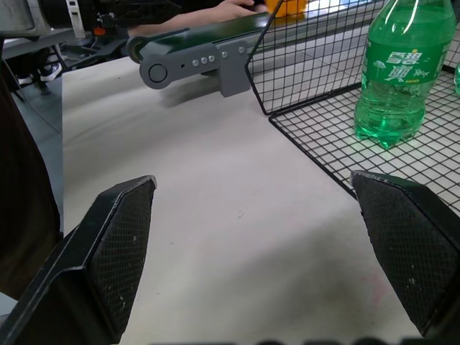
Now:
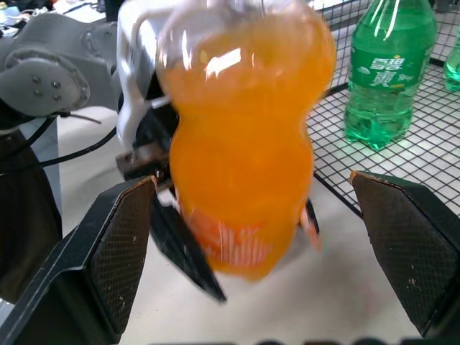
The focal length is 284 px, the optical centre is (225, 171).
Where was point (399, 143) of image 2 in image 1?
[408, 142]
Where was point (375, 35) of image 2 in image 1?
[393, 29]
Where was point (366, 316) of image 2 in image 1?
[376, 307]
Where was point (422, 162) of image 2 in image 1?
[432, 161]
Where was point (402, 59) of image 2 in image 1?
[420, 53]
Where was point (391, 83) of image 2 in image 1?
[406, 78]
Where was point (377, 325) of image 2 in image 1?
[387, 316]
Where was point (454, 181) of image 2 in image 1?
out of view
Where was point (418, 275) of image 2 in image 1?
on the gripper
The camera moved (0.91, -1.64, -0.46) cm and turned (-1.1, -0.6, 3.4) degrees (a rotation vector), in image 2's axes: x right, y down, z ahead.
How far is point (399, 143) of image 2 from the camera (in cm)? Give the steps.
In image 1: (408, 142)
Lens distortion: small
With the camera's turn undone = (408, 142) rotated by (1.1, 0.6, -3.4) degrees = (410, 125)
Parallax in y = 125 - 143 = -18 px
Pixels from centre = 125 - 171 = -46 px
Depth = (focal length * move down - pixels from centre * move ahead) / parallax = (284 * (-1.64) - (-46) * (-0.46)) / (-18) = (-465.76 - 21.16) / (-18) = -486.92 / (-18) = 27.1 cm
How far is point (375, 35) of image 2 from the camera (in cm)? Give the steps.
In image 1: (393, 29)
Lens distortion: small
With the camera's turn undone = (393, 29) rotated by (1.1, 0.6, -3.4) degrees = (390, 11)
Parallax in y = 11 - 35 = -24 px
Pixels from centre = 11 - 171 = -160 px
Depth = (focal length * move down - pixels from centre * move ahead) / parallax = (284 * (-1.64) - (-160) * (-0.46)) / (-24) = (-465.76 - 73.6) / (-24) = -539.36 / (-24) = 22.5 cm
